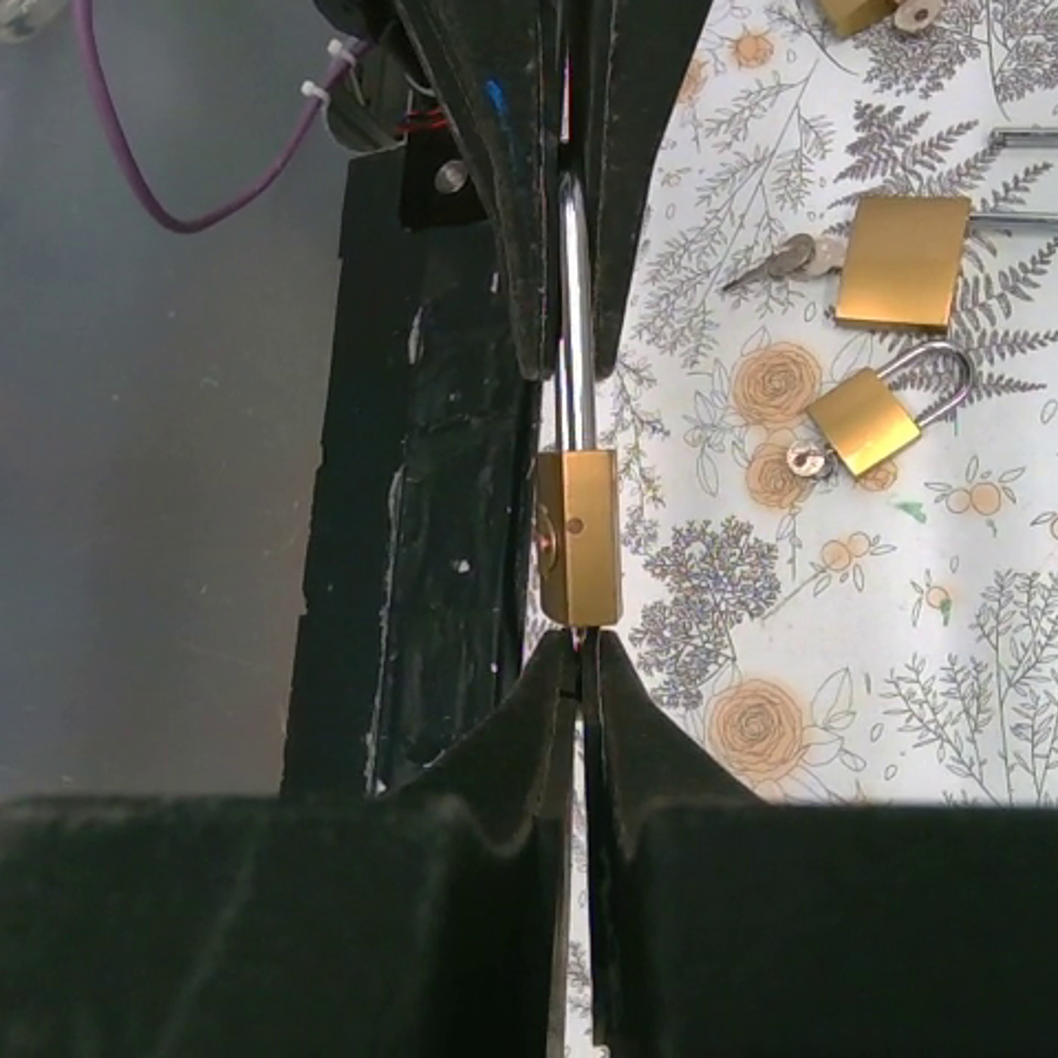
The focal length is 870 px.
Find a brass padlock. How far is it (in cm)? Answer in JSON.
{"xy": [578, 483], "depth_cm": 12.6}
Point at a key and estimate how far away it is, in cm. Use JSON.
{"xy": [799, 247], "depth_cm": 37.5}
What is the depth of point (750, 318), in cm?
38.8
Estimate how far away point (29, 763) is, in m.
0.51
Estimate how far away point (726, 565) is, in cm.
37.0
